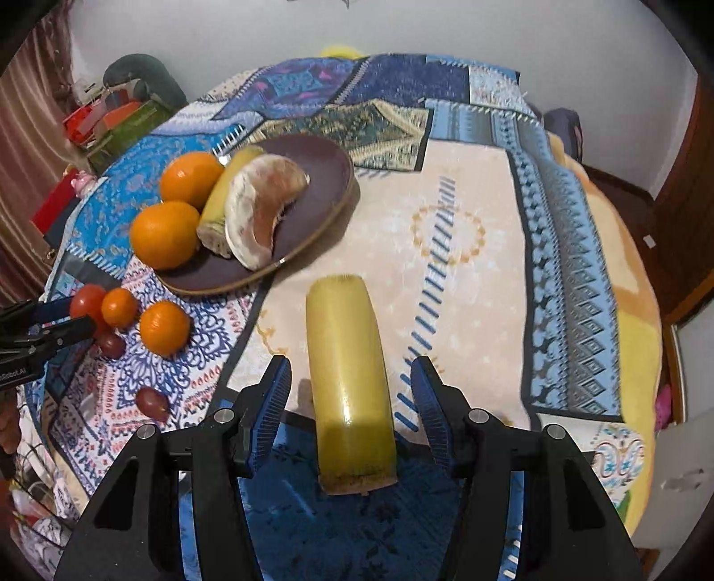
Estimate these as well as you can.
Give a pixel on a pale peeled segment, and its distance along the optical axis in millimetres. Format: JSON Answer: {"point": [263, 209], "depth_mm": 177}
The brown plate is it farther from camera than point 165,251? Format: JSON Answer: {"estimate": true}
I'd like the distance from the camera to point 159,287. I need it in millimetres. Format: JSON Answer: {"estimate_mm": 190}
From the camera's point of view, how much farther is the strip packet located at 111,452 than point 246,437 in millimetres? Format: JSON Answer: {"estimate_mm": null}
